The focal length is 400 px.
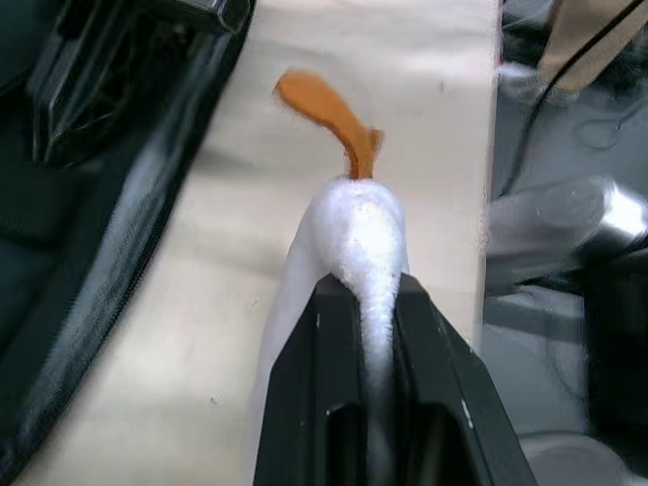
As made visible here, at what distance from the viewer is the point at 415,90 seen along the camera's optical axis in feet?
0.72

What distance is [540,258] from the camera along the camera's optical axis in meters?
0.36

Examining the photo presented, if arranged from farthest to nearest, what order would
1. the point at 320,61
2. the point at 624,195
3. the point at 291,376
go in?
1. the point at 624,195
2. the point at 320,61
3. the point at 291,376

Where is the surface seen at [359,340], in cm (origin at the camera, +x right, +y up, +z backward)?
(0.6, -1.6, -6.7)

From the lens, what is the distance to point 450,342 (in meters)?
0.07

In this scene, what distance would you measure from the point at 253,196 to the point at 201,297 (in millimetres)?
49

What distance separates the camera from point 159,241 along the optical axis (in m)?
0.16

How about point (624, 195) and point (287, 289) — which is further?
point (624, 195)

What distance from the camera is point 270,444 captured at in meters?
0.06

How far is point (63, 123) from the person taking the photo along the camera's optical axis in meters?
0.14

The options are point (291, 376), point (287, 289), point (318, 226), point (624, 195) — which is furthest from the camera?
point (624, 195)

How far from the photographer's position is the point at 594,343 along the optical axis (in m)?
0.29

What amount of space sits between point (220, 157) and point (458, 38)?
0.560 feet

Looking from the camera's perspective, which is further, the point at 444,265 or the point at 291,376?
the point at 444,265

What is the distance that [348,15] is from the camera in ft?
0.84

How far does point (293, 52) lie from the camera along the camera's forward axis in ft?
0.76

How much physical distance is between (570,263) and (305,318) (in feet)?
1.13

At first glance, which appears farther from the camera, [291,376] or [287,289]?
[287,289]

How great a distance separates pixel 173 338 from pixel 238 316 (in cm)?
2.4

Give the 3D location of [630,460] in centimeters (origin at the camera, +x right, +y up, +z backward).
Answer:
(18.6, -13.2, -24.0)

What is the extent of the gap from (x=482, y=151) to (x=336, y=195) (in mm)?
136

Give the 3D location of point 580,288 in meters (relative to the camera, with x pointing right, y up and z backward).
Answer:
(0.210, -0.038, -0.324)

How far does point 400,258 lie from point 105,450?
0.363ft
